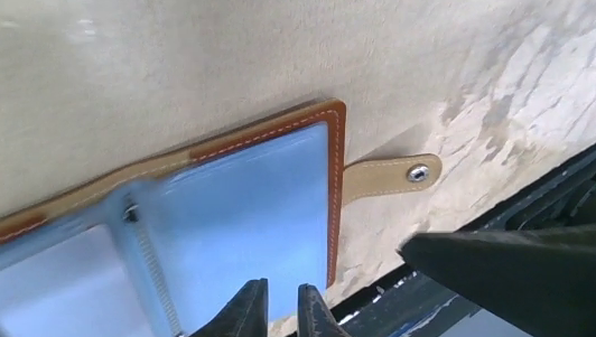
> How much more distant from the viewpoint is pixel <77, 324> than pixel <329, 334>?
0.052 m.
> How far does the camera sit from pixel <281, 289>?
0.206 m.
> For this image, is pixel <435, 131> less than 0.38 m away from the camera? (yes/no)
Yes.
